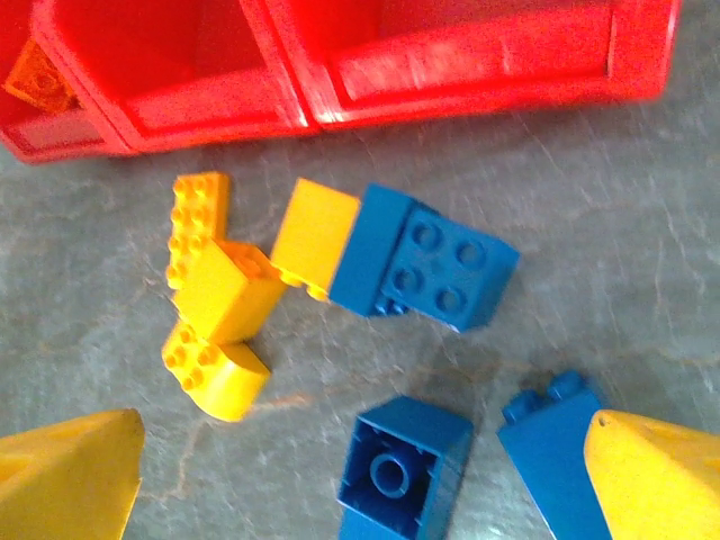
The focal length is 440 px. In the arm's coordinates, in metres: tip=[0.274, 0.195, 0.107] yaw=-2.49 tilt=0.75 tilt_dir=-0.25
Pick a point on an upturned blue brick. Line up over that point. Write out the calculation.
Upturned blue brick: at (403, 473)
Spot straight below the gripper: (481, 377)
Error right in the image ≈ -0.019 m
Error up in the image ≈ -0.030 m
Image right, in the arm's axes = (cos(yaw), sin(yaw)) = (cos(-2.49), sin(-2.49)) = (-0.795, -0.606)
Image up, in the arm's axes = (-sin(yaw), cos(yaw)) = (0.606, -0.795)
Move = error right × image right + error up × image up = -0.019 × (-0.795, -0.606) + (-0.030) × (0.606, -0.795) = (-0.003, 0.035) m
New position = tip + move = (0.274, 0.195) + (-0.003, 0.035) = (0.271, 0.230) m
Length of the move = √((-0.003)² + 0.035²) = 0.035 m
Lined up before the move (within 0.02 m)? 0.035 ≥ 0.02, so no
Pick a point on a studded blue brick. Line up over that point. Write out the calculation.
Studded blue brick: at (433, 264)
Spot straight below the gripper: (481, 377)
Error right in the image ≈ -0.003 m
Error up in the image ≈ 0.040 m
Image right, in the arm's axes = (cos(yaw), sin(yaw)) = (cos(-2.49), sin(-2.49)) = (-0.795, -0.606)
Image up, in the arm's axes = (-sin(yaw), cos(yaw)) = (0.606, -0.795)
Move = error right × image right + error up × image up = -0.003 × (-0.795, -0.606) + 0.040 × (0.606, -0.795) = (0.027, -0.030) m
New position = tip + move = (0.274, 0.195) + (0.027, -0.030) = (0.301, 0.165) m
Length of the move = √(0.027² + (-0.030)²) = 0.040 m
Lined up before the move (within 0.02 m)? 0.040 ≥ 0.02, so no
